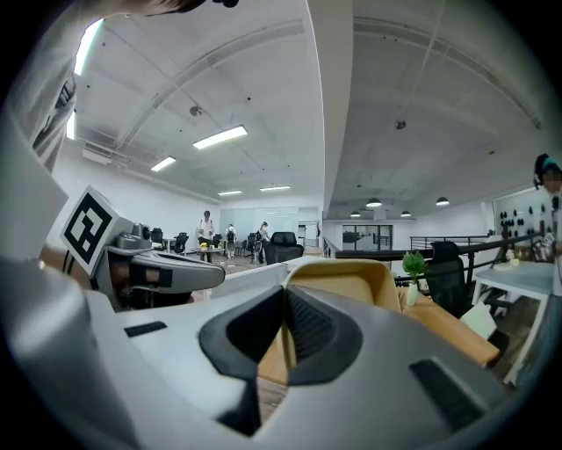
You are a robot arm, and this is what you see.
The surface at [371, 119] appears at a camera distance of 191.2 cm.
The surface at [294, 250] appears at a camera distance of 168.0 cm.
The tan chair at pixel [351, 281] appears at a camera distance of 14.2 cm.
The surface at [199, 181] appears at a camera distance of 516.3 cm.
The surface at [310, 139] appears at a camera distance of 302.6 cm.
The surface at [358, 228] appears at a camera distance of 508.5 cm.
